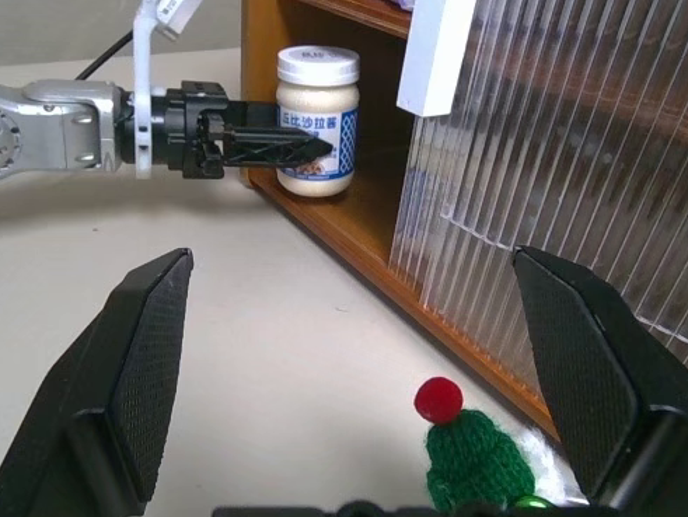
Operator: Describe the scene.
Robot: A robot arm with a black gripper reaches in from the left to a jar with a white lid at the edge of a wooden cabinet. A clear ribbed panel is on the right, and a green knitted item with a red ball lies on the pale surface below. Two dark gripper fingers frame the view.
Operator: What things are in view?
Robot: Robot arm, jar, wooden cabinet, clear ribbed panel, green knitted item with red ball, black gripper fingers.
Operator: Is the distance from the camera to the spot at pixel x=573, y=335 smaller than the distance from the camera to the spot at pixel x=14, y=299? Yes or no?
Robot: Yes
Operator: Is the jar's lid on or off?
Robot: The jar's lid is on.
